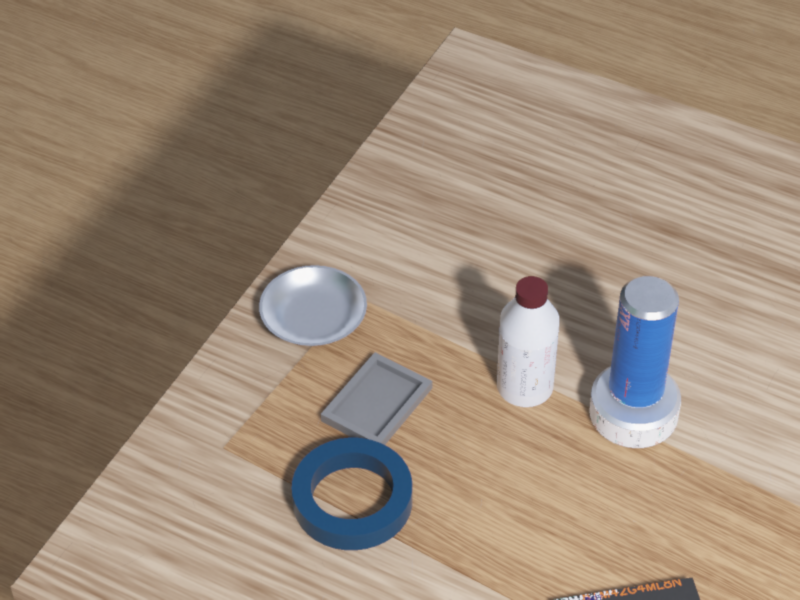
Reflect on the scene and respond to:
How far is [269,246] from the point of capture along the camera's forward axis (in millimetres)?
3170

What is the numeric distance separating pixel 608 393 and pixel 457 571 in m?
0.232

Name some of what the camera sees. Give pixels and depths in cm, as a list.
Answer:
- bottle [527, 345]: 174.3 cm

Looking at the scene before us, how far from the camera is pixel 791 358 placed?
6.079 feet

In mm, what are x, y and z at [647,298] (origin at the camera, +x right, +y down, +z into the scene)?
(222, -1, 1677)

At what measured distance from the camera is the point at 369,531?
1684 millimetres

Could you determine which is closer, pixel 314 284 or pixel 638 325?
pixel 638 325

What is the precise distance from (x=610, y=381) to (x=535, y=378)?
7.1cm

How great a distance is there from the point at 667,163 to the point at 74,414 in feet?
4.069

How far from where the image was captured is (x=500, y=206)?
199.7 centimetres

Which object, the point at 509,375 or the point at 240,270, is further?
the point at 240,270

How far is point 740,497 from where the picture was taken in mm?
1737

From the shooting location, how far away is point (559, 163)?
2.041m

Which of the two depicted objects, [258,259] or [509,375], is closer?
[509,375]

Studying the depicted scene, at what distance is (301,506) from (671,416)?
0.359m

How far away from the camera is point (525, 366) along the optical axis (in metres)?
1.766

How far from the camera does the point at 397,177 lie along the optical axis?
2.028 m

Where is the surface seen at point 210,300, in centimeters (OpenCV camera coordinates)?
(-31.3, 0.1, 308.7)
